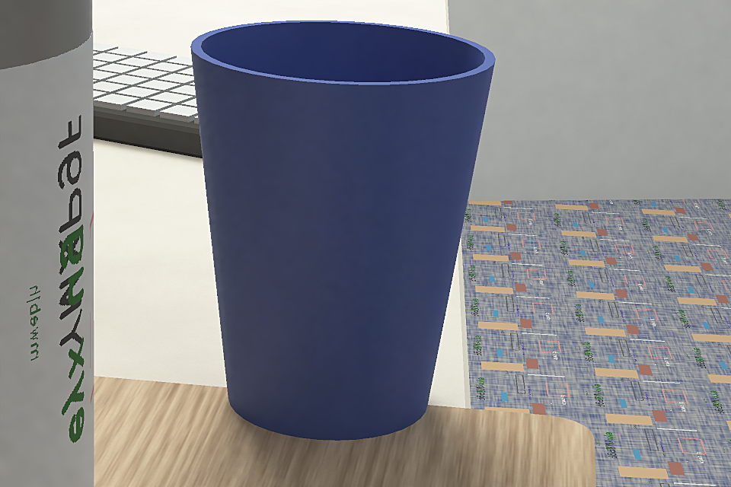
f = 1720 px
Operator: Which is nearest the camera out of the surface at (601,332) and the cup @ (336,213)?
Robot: the cup @ (336,213)
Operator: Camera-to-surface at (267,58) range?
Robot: 0.54 metres
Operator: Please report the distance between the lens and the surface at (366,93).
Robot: 0.47 metres
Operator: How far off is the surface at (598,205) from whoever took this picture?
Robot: 4.06 metres
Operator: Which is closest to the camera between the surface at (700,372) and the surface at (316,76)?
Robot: the surface at (316,76)
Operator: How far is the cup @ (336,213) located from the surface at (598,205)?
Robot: 3.62 metres
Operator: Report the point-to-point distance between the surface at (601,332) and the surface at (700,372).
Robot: 0.24 metres
